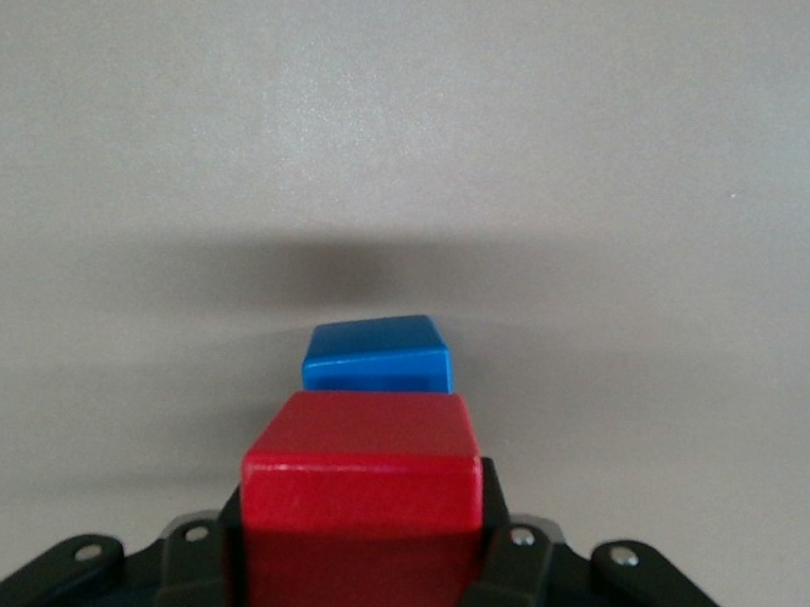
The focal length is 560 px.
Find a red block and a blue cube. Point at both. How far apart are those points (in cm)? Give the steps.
Red block: pixel (363, 489), depth ~ 12.1 cm
Blue cube: pixel (379, 353), depth ~ 19.0 cm
Offset across the image ~ 2.1 cm
Depth offset = 19.0 - 12.1 = 6.9 cm
Distance = sqrt(offset across the image**2 + depth offset**2) = sqrt(2.1**2 + 6.9**2) = 7.2 cm
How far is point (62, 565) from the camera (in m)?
0.103
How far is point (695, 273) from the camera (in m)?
0.241
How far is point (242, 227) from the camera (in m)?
0.220
